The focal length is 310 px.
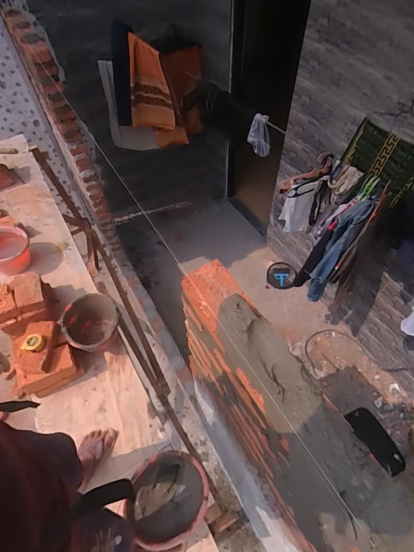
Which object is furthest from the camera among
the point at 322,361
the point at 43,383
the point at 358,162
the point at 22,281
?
the point at 322,361

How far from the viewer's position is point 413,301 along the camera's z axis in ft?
6.263

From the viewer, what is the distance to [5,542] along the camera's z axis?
23.5 cm

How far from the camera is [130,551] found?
2.018 feet

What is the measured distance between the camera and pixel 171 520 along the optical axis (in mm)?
948

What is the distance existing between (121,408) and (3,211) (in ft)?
4.575

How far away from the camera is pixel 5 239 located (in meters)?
1.576

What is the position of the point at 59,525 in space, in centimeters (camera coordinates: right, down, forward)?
(-16.2, 27.5, 33.9)

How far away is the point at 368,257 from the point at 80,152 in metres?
1.987

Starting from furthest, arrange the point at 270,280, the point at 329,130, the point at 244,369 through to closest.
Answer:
the point at 270,280, the point at 329,130, the point at 244,369

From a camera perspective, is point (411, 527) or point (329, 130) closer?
point (411, 527)

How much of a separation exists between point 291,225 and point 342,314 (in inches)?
45.70

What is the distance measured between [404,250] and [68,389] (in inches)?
64.64

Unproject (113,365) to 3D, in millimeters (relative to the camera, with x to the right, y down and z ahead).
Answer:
(-405, 388, 1332)

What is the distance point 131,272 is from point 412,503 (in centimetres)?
252.6

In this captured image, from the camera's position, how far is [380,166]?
65.66 inches

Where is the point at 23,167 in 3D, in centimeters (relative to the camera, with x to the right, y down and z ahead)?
(-132.8, -78.8, 222.4)

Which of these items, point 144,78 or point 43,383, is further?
point 144,78

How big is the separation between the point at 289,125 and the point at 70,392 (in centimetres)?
208.6

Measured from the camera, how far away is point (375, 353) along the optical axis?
2395 mm

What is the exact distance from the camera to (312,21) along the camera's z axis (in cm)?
167.4

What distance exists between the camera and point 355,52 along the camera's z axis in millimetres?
1576

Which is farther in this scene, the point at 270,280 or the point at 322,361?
the point at 270,280
